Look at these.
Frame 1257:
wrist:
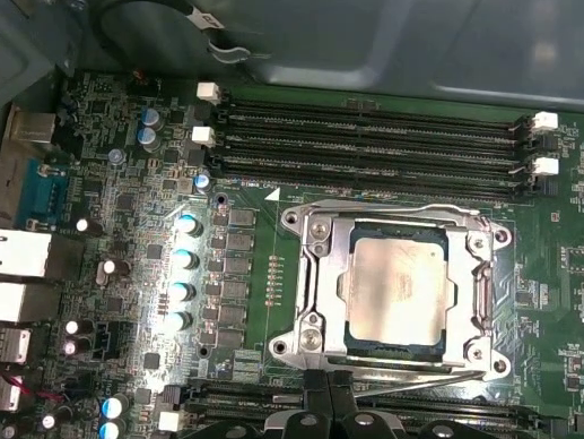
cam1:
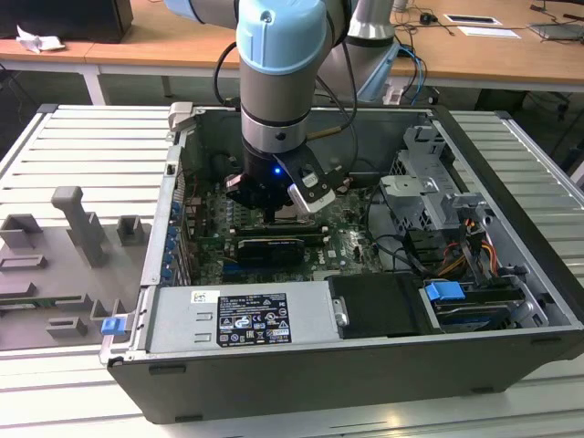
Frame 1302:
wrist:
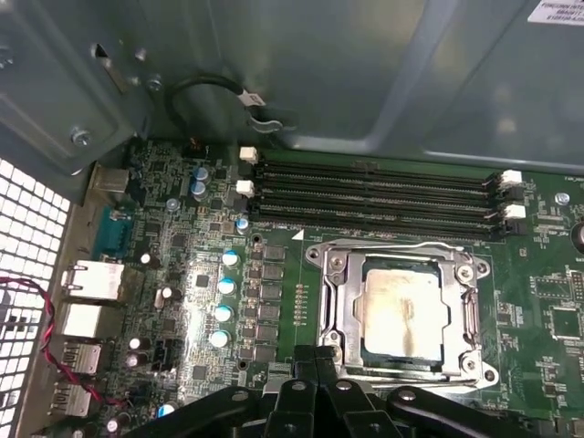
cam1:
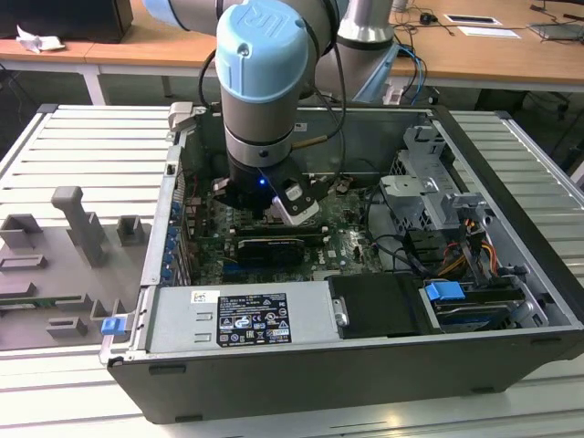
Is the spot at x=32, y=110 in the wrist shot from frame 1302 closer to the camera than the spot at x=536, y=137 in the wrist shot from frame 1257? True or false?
true
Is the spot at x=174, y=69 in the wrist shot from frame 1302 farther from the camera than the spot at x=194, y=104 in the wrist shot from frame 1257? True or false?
false
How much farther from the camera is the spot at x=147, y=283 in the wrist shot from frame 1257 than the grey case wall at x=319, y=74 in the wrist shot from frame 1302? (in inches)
1.3
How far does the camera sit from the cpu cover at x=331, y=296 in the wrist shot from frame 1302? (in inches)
7.5
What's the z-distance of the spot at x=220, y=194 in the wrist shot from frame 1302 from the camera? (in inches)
8.2
